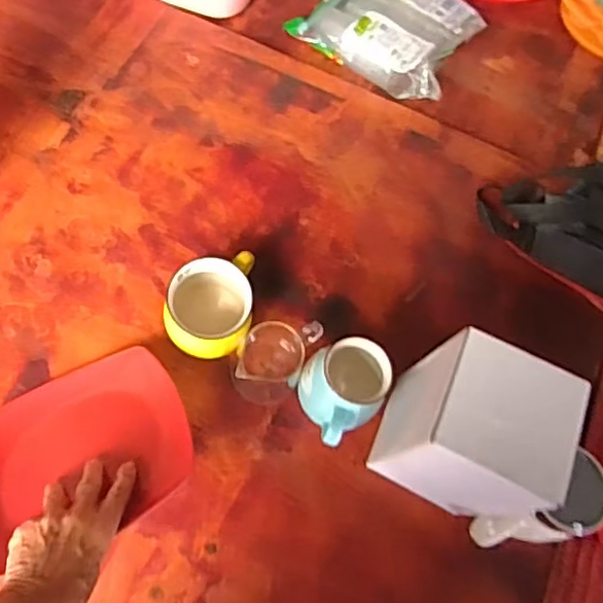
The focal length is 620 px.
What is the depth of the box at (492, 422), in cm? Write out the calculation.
Edges: (390, 392), (571, 475)
Actual size ≈ 18.5 cm
Size in pixels = √((571 − 390)² + (475 − 392)²) = 199 px
Depth = focal length × actual size ÷ size in pixels = 620 × 18.5 ÷ 199 = 57.6 cm
